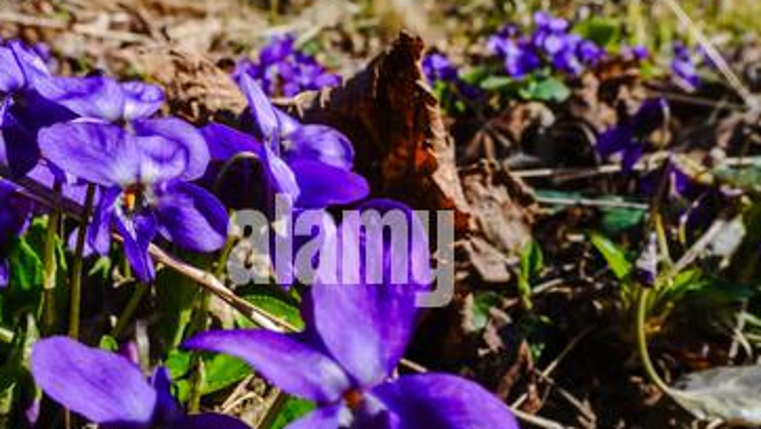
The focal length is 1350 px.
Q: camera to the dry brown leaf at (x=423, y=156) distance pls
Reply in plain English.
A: From where the picture was taken, the dry brown leaf at (x=423, y=156) is about 6.6 in away.
